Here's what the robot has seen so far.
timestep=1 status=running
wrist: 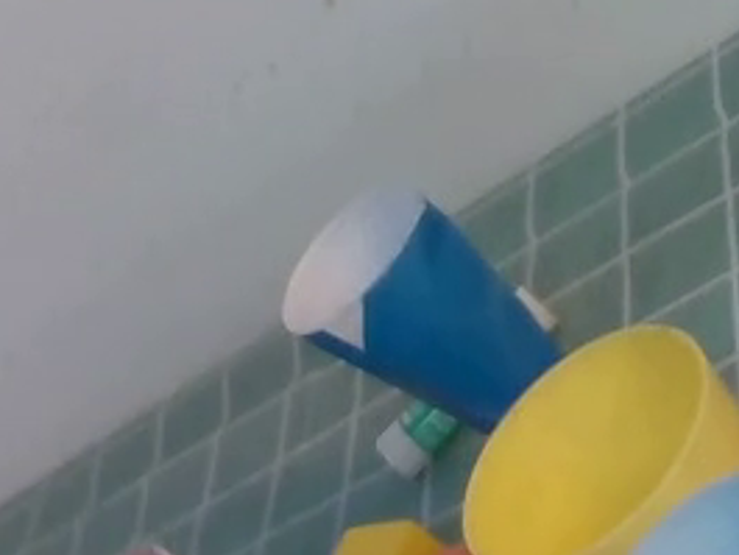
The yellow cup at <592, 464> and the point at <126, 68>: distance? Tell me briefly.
Estimated: 33 cm.

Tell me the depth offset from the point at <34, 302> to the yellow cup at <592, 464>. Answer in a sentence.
That's about -36 cm.

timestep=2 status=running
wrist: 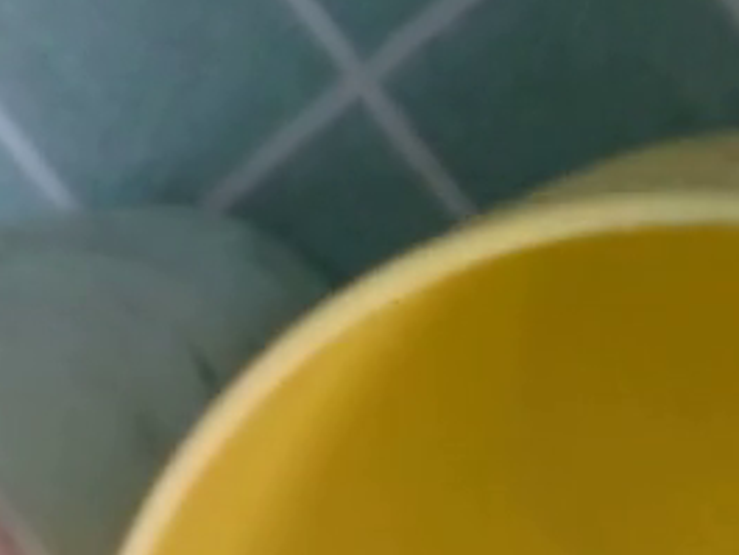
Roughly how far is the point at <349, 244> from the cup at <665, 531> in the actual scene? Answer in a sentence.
They're about 5 cm apart.

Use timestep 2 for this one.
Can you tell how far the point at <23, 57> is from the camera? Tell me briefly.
Approximately 21 cm.

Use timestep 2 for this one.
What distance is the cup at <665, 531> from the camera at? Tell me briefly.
18 cm from the camera.

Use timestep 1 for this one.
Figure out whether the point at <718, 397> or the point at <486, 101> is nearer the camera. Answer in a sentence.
The nearer one is the point at <718, 397>.

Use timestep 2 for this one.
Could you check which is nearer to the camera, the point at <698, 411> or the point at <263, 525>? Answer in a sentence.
The point at <263, 525> is closer to the camera.

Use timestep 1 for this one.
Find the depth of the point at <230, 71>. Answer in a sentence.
The point at <230, 71> sits about 72 cm away.

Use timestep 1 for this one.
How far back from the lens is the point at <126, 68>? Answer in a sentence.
The depth is 72 cm.

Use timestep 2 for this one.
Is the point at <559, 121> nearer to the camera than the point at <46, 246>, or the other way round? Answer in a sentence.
That's the point at <46, 246>.

